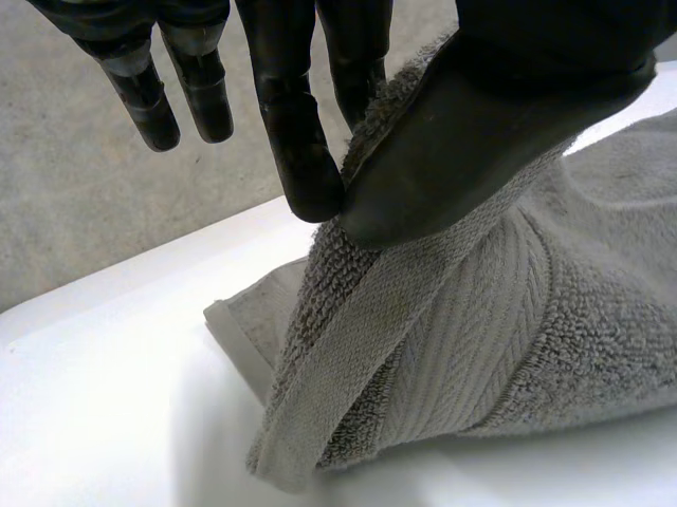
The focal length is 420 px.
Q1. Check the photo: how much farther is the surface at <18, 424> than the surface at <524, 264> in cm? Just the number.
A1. 14.1

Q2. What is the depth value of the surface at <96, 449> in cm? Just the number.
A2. 24.3

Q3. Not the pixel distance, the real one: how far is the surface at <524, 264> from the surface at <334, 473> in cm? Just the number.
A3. 12.3

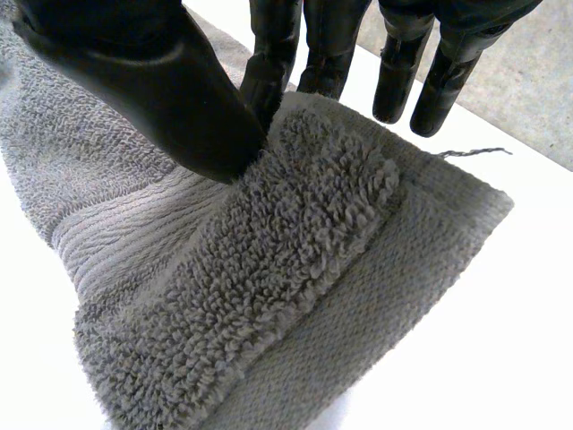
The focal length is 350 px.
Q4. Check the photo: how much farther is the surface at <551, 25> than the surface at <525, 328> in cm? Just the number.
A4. 15.9

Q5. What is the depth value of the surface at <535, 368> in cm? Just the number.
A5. 31.7

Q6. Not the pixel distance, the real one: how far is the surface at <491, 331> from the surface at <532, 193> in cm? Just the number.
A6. 25.7

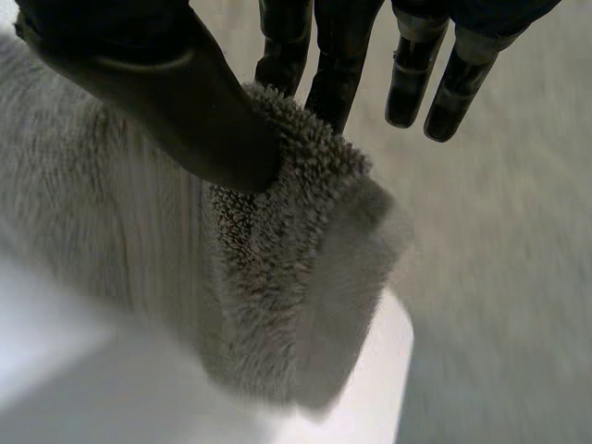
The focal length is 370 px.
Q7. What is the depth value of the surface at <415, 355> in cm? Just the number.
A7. 62.4

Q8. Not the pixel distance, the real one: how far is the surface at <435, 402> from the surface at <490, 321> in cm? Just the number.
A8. 18.5

